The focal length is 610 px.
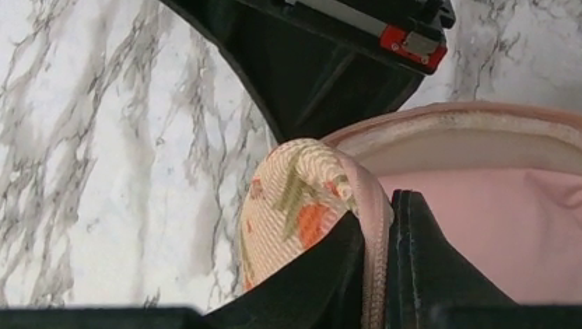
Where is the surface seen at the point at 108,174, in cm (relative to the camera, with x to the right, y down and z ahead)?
(-12.8, 0.6, 47.3)

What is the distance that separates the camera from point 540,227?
17.5 centimetres

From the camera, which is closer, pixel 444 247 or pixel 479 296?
pixel 479 296

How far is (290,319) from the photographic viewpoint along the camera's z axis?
7.6 cm

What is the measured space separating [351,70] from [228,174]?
0.222 metres

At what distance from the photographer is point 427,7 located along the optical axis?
0.168 metres

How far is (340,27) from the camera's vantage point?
17.1 cm

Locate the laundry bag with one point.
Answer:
(297, 193)

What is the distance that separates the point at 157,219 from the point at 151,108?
0.268 feet

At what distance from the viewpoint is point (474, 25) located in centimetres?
32.9

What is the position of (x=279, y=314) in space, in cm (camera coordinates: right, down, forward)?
(-0.1, 1.8, 7.8)

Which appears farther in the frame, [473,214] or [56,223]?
[56,223]

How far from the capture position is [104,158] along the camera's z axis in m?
0.479

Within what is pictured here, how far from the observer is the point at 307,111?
213 mm

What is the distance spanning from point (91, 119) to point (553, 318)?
1.616 ft

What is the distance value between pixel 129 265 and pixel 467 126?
32.6 cm

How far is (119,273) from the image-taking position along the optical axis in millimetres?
447

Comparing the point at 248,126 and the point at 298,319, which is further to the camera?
the point at 248,126
